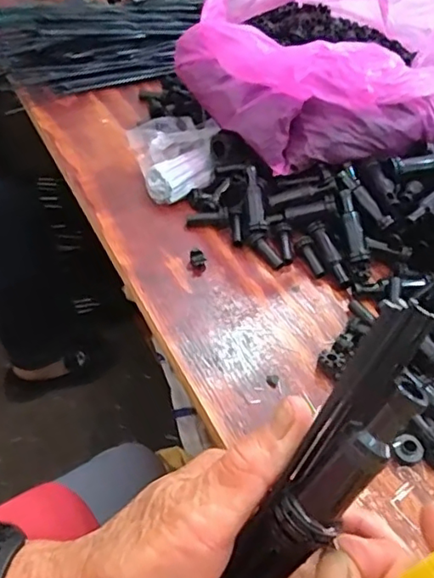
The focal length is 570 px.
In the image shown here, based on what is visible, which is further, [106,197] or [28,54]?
[28,54]

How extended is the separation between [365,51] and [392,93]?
0.05m

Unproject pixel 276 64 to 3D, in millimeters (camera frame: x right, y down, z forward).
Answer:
(47, -179, 460)

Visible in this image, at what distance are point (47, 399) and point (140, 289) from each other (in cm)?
84.5

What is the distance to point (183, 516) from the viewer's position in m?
0.21

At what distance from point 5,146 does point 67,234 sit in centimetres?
33.6

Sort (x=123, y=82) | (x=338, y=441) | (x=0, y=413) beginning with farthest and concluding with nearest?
(x=0, y=413)
(x=123, y=82)
(x=338, y=441)

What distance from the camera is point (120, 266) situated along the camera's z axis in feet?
1.57

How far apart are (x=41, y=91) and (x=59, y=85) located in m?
0.02

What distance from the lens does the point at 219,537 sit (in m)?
0.21

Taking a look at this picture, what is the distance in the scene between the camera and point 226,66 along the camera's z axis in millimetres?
525

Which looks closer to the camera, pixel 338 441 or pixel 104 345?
pixel 338 441

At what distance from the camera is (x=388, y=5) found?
1.990ft

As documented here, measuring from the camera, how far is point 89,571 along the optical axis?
0.21 metres

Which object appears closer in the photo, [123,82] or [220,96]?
[220,96]

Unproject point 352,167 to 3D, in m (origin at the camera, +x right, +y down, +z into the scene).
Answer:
(0.122, -0.110, 0.524)

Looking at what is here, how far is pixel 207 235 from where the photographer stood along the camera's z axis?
0.51 meters

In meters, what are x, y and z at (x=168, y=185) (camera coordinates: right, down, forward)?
(-0.045, -0.095, 0.527)

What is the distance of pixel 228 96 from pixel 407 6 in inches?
9.05

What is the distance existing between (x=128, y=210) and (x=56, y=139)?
0.14m

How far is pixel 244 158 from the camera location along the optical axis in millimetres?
550

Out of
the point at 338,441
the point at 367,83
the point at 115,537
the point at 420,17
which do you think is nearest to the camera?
the point at 338,441

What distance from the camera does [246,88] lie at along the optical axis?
0.52m
